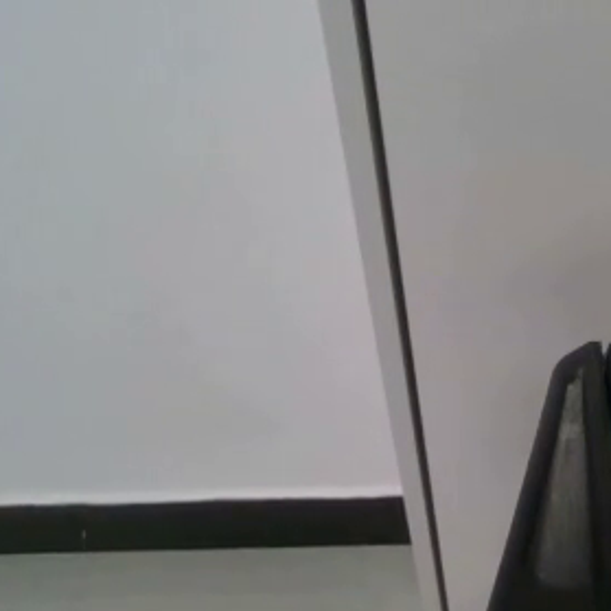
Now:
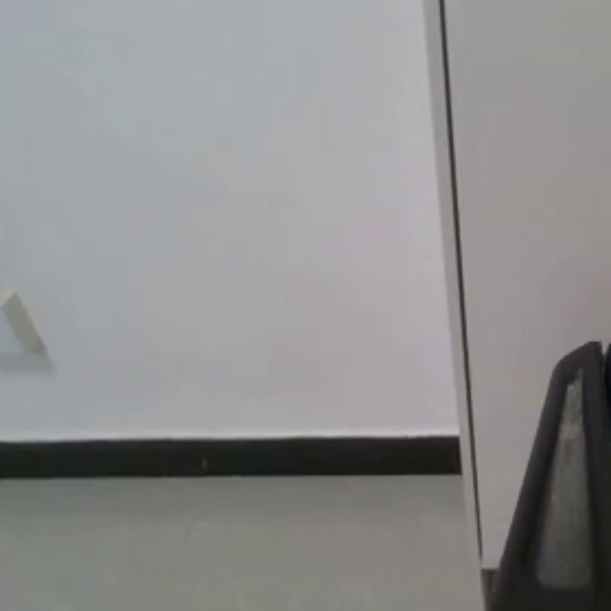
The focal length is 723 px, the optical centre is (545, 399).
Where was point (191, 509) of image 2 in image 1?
[52, 600]
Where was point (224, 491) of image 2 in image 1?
[102, 573]
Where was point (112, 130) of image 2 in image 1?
out of view
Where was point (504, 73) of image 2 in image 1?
out of view
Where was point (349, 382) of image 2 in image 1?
[266, 423]
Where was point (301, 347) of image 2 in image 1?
[190, 374]
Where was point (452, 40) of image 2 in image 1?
out of view
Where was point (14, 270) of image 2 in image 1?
out of view
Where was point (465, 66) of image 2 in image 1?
out of view
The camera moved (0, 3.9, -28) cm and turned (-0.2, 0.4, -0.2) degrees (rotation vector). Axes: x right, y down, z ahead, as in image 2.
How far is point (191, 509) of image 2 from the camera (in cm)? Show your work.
In image 1: (52, 600)
Lens distortion: too large to triangulate
Estimated depth ≈ 94.6 cm
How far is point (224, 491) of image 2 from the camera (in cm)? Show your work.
In image 1: (102, 573)
Lens distortion: small
Without the rotation = (102, 573) rotated by (0.2, -0.4, 0.2) degrees = (95, 570)
Disparity in x = 95 - 224 = -129 px
Pixels from centre = 95 - 545 = -450 px
Depth = (focal length × move right - pixels from centre × move ahead) / disparity = (723 × 0 - (-450) × (-28)) / (-129) = (0 - 12600) / (-129) = -12600 / (-129) = 97.7 cm
